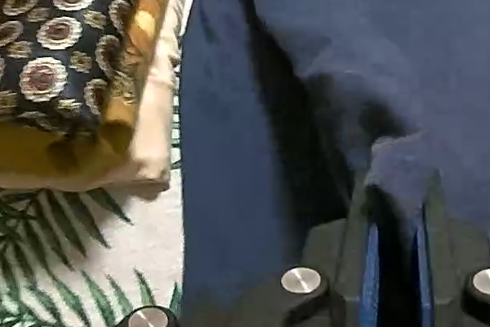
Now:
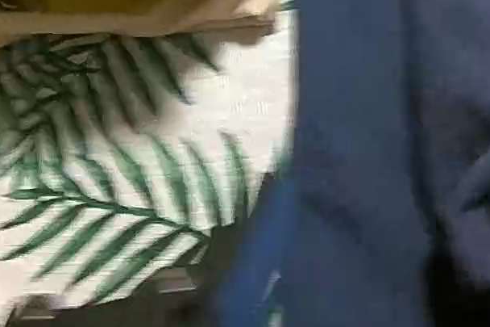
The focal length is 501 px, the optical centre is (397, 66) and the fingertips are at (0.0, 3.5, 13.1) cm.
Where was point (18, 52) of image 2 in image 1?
out of view
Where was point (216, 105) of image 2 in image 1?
[128, 249]
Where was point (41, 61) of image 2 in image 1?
out of view
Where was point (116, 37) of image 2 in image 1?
[47, 190]
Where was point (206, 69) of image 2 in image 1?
[119, 219]
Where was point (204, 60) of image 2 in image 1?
[117, 211]
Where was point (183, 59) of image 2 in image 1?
[100, 210]
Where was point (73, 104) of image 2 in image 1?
[19, 245]
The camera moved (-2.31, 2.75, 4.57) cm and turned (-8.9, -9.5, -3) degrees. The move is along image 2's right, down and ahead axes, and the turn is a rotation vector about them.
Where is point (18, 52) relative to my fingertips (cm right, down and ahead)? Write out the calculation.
Same point in image 1: out of view, so can't triangulate
Depth by eye ≈ 14.6 cm
Right of the camera ≈ -14.0 cm
Down from the camera ≈ -0.5 cm
From the fingertips = (right, down, depth) - fingertips = (-14.0, -0.5, 14.6) - (0.0, 3.5, 13.1) = (-14.0, -4.0, 1.5) cm
Would closing now pinch that exact spot? no
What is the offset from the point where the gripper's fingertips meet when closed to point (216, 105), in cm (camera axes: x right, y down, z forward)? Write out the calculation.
Same point in image 1: (128, 249)
Lens distortion: too large to triangulate
Depth by eye ≈ 14.5 cm
Right of the camera ≈ -5.5 cm
Down from the camera ≈ 1.2 cm
From the fingertips = (right, down, depth) - fingertips = (-5.5, 1.2, 14.5) - (0.0, 3.5, 13.1) = (-5.5, -2.3, 1.4) cm
Would closing now pinch that exact spot? no
